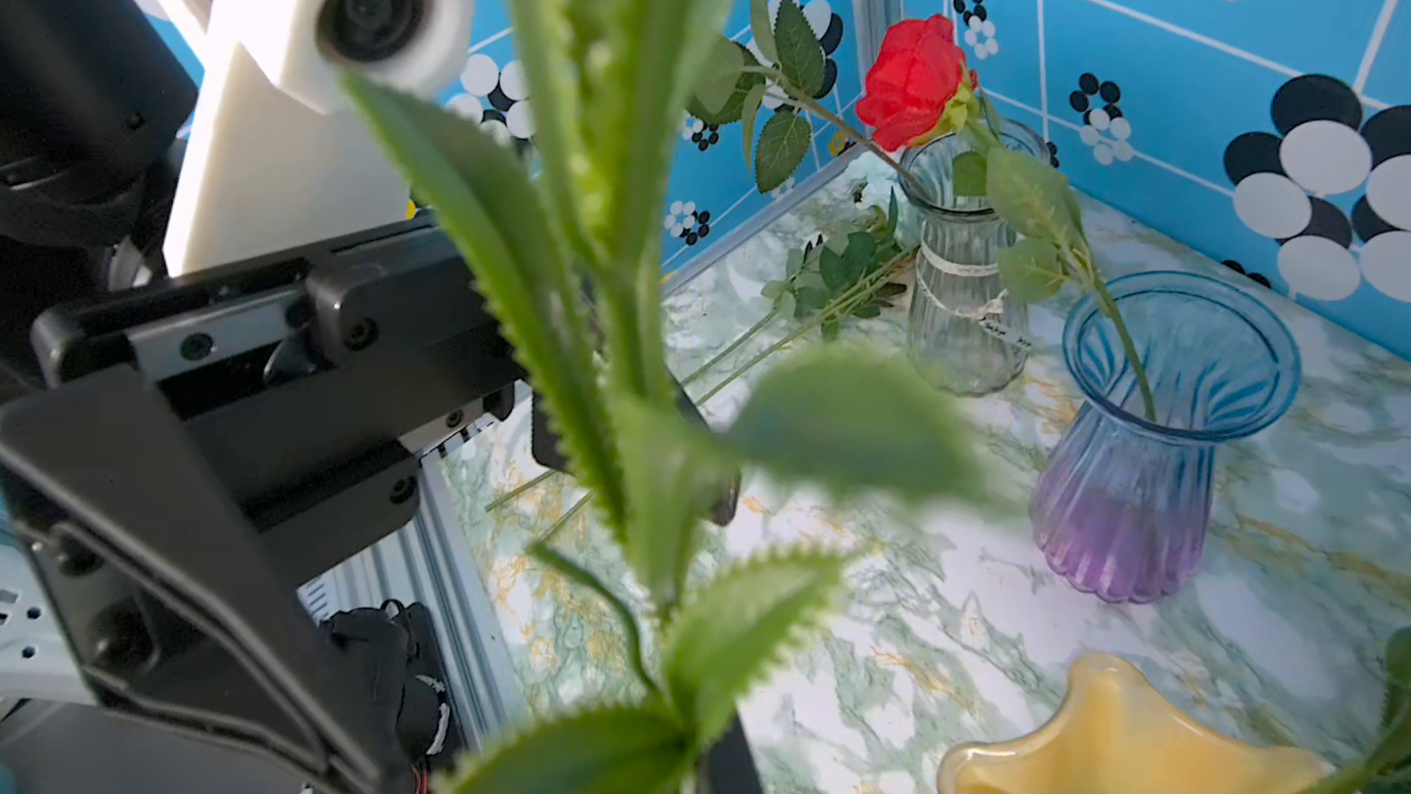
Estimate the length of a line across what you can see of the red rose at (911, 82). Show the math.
Physical span ≈ 5.0 cm
Endpoints: (873, 65), (951, 100)
Span in the image = sqrt((951 - 873)^2 + (100 - 65)^2) = 85 px
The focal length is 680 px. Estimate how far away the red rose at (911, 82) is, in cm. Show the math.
Distance = focal length * physical span / span in the image = 680 * 5.0 / 85 = 40.0 cm
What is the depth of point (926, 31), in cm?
41.0
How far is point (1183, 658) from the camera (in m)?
0.46
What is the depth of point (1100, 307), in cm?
38.2
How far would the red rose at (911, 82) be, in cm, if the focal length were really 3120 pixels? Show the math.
Distance = focal length * physical span / span in the image = 3120 * 5.0 / 85 = 183.5 cm
